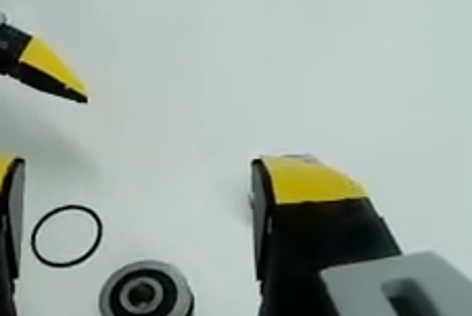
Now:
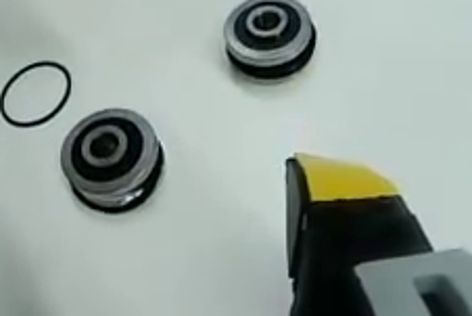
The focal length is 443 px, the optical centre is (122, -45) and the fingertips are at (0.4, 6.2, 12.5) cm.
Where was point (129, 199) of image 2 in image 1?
out of view
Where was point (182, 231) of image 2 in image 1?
out of view
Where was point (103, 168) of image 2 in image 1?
[139, 315]
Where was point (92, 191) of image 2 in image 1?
out of view
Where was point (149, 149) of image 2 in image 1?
[182, 299]
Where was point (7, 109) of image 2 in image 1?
[39, 248]
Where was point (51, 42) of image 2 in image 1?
[81, 178]
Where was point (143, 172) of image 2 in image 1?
out of view
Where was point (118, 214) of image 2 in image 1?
out of view
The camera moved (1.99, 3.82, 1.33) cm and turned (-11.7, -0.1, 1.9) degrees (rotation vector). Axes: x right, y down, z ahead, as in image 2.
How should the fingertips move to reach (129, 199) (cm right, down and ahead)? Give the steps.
Same point in image 1: out of view, so can't triangulate
Depth ≈ 15.6 cm
Right of the camera ≈ 0.3 cm
Down from the camera ≈ 9.6 cm
From the fingertips = (right, down, depth) − fingertips = (0.3, 9.6, 15.6) − (0.4, 6.2, 12.5) = (-0.1, 3.4, 3.1) cm
Between the fingers? no
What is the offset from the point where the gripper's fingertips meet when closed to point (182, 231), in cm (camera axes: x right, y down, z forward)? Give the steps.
Same point in image 1: out of view, so can't triangulate
Depth ≈ 14.4 cm
Right of the camera ≈ 2.3 cm
Down from the camera ≈ 10.5 cm
From the fingertips = (right, down, depth) − fingertips = (2.3, 10.5, 14.4) − (0.4, 6.2, 12.5) = (1.9, 4.3, 1.9) cm
Between the fingers? no
